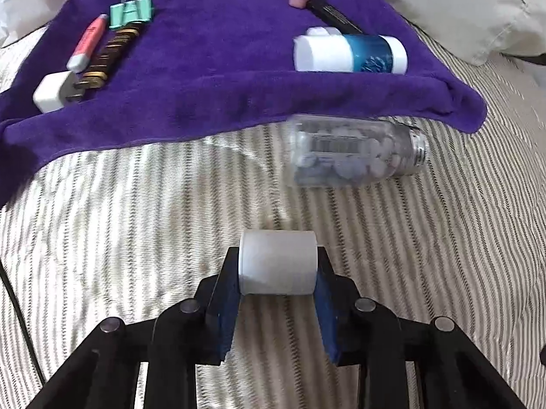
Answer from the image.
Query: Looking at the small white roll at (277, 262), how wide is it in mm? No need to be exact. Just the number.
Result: 31
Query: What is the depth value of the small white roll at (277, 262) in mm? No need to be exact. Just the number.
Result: 103
